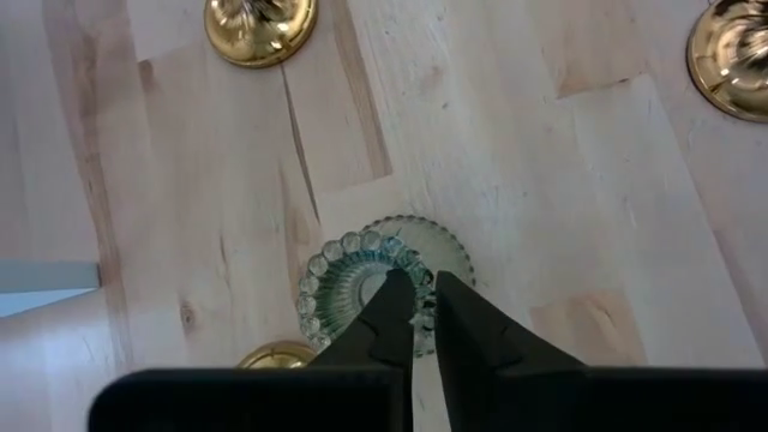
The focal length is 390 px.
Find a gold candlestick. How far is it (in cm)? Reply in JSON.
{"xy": [257, 29], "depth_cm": 17.0}
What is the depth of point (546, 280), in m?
0.16
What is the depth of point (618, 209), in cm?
15.3
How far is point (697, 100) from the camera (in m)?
0.15
